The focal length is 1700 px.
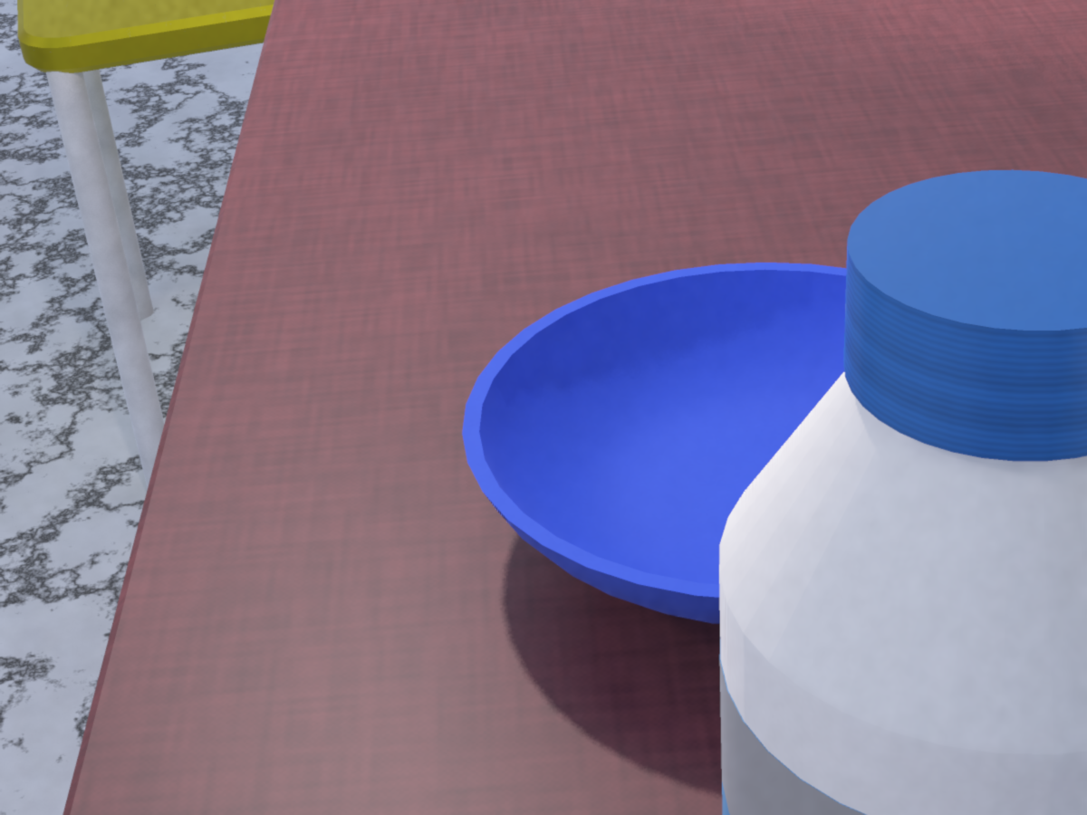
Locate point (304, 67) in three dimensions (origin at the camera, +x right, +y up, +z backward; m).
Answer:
(-0.072, 0.103, -0.513)

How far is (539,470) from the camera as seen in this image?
31.0 centimetres

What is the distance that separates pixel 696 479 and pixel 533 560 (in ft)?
0.12

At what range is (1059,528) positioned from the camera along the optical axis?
0.15 metres

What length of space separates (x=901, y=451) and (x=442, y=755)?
0.13 meters

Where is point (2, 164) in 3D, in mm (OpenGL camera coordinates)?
(-720, 324, -2262)

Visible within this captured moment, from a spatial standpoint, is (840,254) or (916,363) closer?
(916,363)

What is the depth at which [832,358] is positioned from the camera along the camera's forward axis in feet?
1.10

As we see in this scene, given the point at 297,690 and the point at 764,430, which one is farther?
the point at 764,430

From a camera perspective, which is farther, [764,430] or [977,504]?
[764,430]

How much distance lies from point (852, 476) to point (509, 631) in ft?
0.47

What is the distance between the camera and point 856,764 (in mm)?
156

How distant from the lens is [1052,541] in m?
0.15

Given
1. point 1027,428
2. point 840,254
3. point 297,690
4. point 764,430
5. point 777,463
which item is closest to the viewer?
point 1027,428

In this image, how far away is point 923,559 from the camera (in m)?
0.15

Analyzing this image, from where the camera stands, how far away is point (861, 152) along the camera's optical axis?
0.44m

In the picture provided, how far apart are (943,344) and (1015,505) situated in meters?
0.02

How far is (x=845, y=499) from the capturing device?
0.510 ft

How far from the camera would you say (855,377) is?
0.15 metres

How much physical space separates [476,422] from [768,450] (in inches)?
2.31

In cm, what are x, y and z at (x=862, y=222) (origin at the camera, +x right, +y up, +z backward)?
(2.9, 1.7, -15.6)

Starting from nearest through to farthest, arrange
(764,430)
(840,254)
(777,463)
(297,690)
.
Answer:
(777,463) → (297,690) → (764,430) → (840,254)
